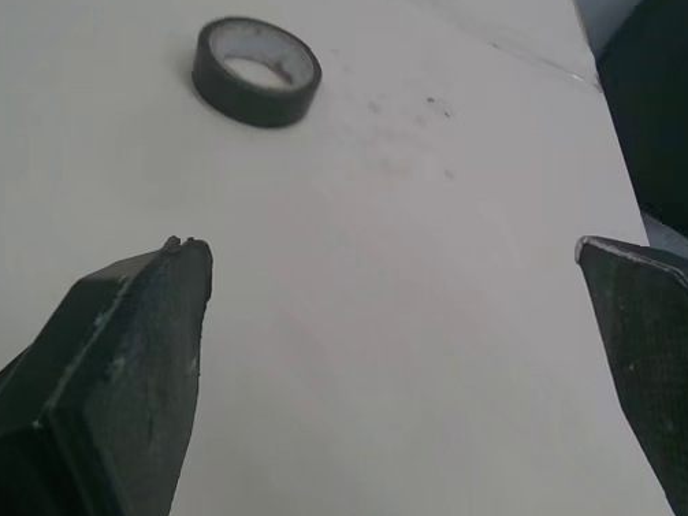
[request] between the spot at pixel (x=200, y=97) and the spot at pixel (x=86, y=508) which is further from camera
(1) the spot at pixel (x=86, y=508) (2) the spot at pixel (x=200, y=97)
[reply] (2) the spot at pixel (x=200, y=97)
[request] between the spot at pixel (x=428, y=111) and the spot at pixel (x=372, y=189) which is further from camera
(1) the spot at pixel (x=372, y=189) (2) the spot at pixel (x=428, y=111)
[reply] (2) the spot at pixel (x=428, y=111)
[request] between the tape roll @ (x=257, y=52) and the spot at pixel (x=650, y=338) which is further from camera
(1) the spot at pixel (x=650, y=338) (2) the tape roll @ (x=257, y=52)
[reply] (2) the tape roll @ (x=257, y=52)
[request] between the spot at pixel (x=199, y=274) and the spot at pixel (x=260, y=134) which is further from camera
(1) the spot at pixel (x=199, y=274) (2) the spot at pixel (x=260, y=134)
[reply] (2) the spot at pixel (x=260, y=134)
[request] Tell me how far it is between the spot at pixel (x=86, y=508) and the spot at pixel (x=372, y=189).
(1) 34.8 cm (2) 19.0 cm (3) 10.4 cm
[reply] (2) 19.0 cm
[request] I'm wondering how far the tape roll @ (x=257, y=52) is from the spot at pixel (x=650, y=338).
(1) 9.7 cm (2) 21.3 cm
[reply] (2) 21.3 cm
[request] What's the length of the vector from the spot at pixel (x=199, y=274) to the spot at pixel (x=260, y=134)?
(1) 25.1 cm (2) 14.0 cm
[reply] (2) 14.0 cm
